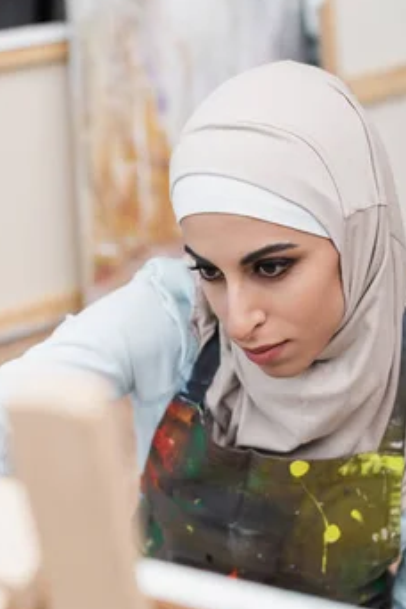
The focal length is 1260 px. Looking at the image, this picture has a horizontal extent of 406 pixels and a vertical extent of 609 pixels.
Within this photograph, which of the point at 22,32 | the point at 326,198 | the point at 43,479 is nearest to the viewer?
the point at 43,479

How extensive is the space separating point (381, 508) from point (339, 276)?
259mm

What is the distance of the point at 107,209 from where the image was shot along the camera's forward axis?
9.84 ft

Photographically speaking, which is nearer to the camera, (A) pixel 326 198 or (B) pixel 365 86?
(A) pixel 326 198

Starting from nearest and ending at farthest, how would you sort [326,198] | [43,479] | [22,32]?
[43,479], [326,198], [22,32]

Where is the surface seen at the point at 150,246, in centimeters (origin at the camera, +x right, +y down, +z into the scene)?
(-13, -14, 306)

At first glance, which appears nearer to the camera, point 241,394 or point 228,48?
point 241,394

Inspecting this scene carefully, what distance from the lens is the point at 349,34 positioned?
3262mm

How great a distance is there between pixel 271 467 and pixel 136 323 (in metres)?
0.20

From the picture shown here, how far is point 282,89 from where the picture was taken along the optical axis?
115cm

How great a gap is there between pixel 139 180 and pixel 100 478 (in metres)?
2.52

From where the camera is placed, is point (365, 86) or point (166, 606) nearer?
point (166, 606)

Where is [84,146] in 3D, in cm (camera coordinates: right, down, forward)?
(-28, -37, 296)

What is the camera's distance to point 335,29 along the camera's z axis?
127 inches

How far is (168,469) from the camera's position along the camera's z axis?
4.36 ft

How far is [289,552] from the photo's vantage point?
4.26ft

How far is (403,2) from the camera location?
11.0 ft

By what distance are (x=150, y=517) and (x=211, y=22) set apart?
190 cm

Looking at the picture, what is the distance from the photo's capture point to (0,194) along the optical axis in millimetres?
2939

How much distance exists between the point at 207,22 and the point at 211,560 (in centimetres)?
196

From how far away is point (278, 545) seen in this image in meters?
1.30

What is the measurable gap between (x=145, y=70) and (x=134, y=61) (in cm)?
3

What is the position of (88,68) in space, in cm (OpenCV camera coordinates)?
(-27, -55, 293)
